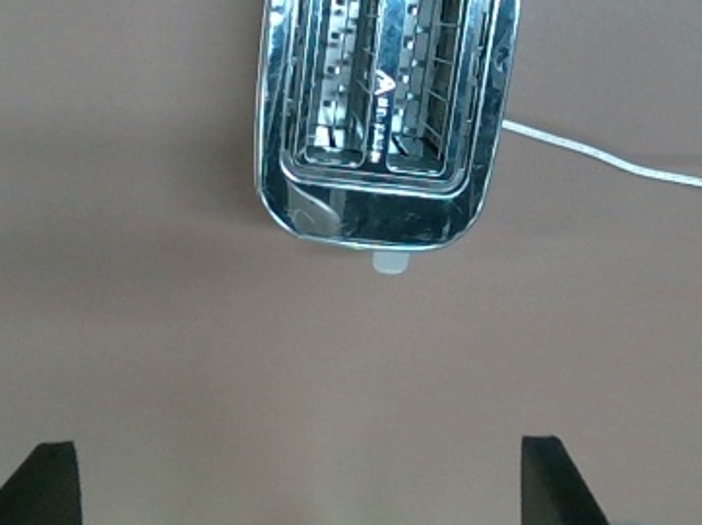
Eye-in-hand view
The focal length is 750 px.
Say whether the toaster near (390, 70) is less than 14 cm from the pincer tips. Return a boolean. false
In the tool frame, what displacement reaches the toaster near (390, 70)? 3.9 cm right, 9.2 cm up and 30.9 cm forward
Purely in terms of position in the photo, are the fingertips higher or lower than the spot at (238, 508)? higher
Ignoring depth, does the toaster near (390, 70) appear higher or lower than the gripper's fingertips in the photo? higher
